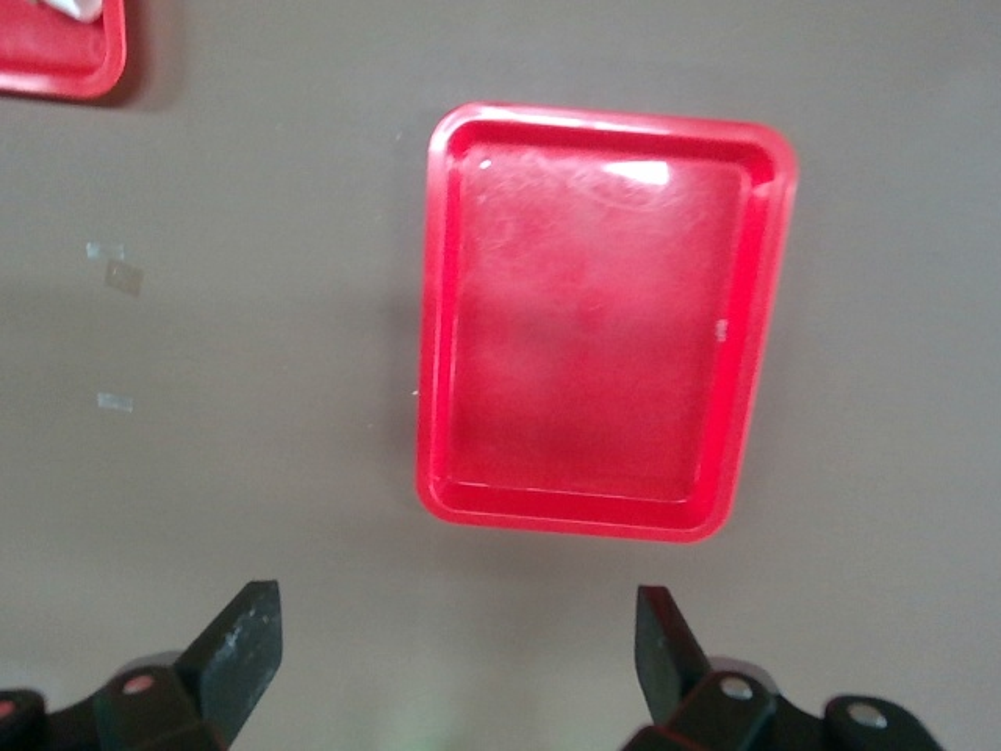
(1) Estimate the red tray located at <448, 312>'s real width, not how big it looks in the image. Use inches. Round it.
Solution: approx. 10 in
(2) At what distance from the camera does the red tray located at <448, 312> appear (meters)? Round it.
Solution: approx. 0.49 m
